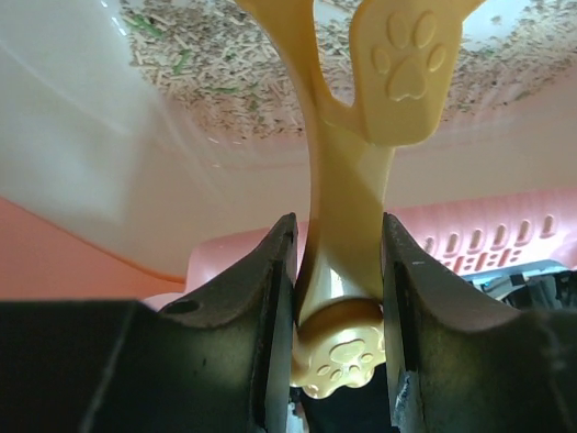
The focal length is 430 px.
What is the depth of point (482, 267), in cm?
24.2
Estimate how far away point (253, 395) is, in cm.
7.0
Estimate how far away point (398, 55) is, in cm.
8.6
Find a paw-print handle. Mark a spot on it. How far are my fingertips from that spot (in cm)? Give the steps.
Where the fingertips would meet: pixel (340, 227), depth ≈ 14.9 cm
Paw-print handle: pixel (407, 26), depth ≈ 8.3 cm
Ahead = object depth − fingertip depth = 8.3 − 14.9 = -6.6 cm
Right of the fingertips ≈ 1.4 cm
Down from the fingertips ≈ -4.7 cm
Distance = √(ahead² + right² + down²) = √((-6.6)² + 1.4² + (-4.7)²) = 8.2 cm
